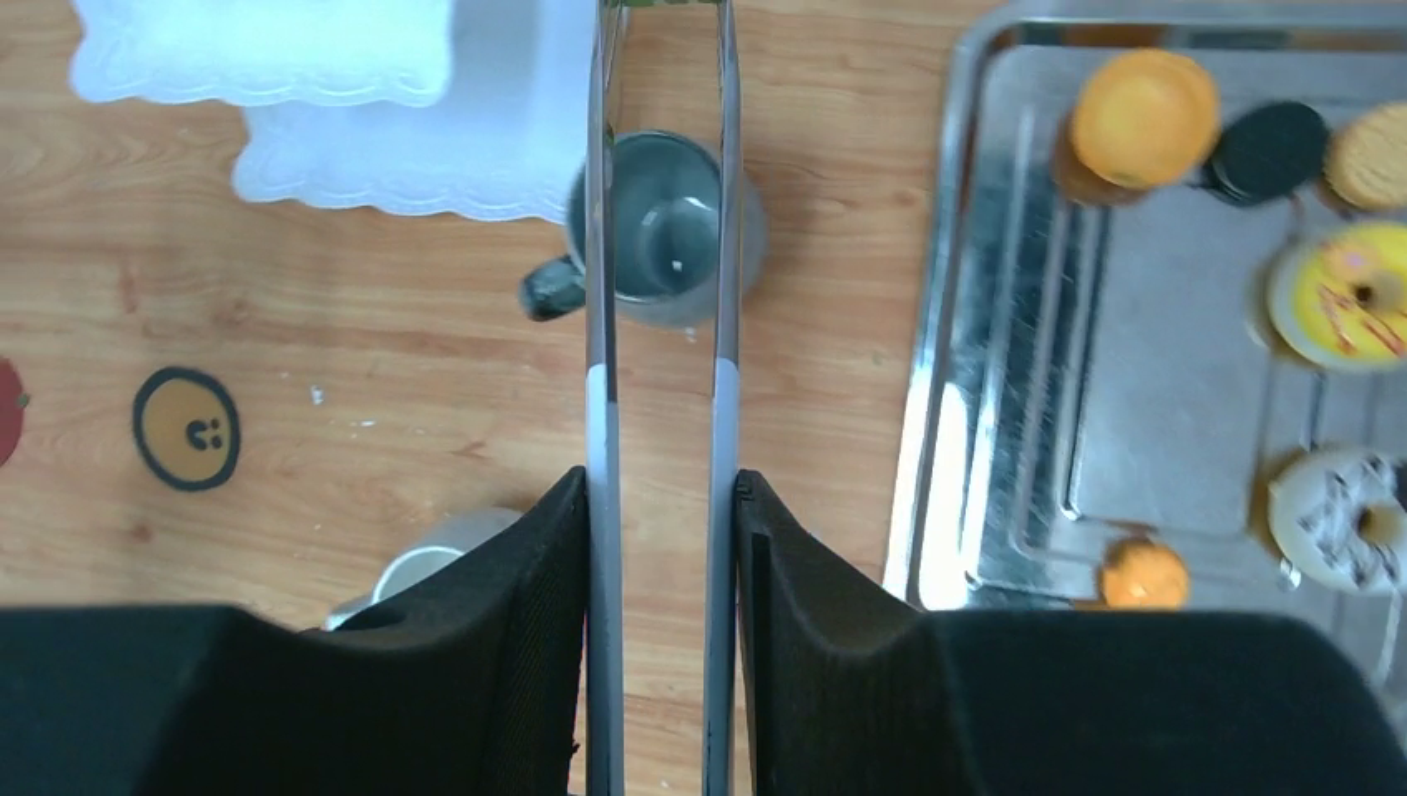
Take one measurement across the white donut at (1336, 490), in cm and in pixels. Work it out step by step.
Physical size ≈ 6.3 cm
Opposite edges: (1338, 448), (1338, 587)
Size in the image = 587 - 448 = 139 px
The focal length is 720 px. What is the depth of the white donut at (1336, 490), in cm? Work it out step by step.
Distance = focal length × physical size / size in the image = 720 × 6.3 / 139 = 32.6 cm
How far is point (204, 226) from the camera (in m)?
0.481
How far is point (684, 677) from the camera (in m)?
0.417
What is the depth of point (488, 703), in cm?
7.4
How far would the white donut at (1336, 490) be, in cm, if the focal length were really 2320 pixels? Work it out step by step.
Distance = focal length × physical size / size in the image = 2320 × 6.3 / 139 = 105.2 cm
